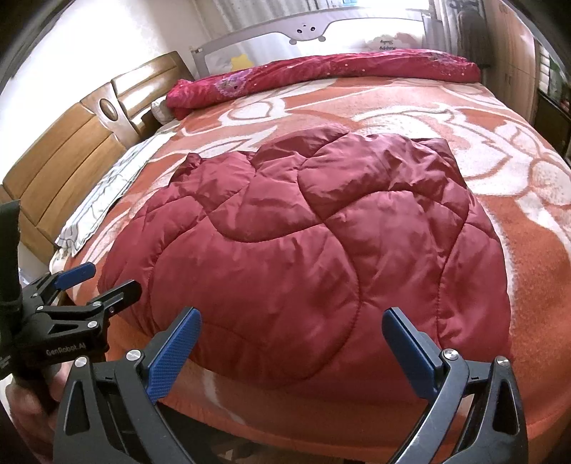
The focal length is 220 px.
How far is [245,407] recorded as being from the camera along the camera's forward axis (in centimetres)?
20.3

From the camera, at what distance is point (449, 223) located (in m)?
0.159

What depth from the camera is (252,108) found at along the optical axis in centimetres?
76.0

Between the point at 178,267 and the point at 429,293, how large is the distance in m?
0.211

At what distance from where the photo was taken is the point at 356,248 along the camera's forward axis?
157 mm

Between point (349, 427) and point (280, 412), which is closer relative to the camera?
point (349, 427)

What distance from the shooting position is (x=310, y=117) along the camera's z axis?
0.554m

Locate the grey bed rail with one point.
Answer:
[310, 30]

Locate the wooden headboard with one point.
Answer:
[71, 142]

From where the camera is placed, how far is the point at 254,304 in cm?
15.2

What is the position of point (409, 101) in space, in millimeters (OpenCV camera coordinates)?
(380, -456, 510)

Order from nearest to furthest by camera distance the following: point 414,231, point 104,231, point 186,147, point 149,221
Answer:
point 414,231 → point 149,221 → point 104,231 → point 186,147

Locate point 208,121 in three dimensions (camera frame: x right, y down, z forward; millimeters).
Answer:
(-368, -558, 832)

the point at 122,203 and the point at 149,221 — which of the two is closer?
the point at 149,221

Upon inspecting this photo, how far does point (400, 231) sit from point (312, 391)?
13.8 cm

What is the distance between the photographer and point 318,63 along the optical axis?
0.790 meters

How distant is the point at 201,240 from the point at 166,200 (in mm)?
155

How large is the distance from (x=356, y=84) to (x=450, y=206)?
81.7 centimetres

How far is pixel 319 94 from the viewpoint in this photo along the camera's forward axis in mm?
682
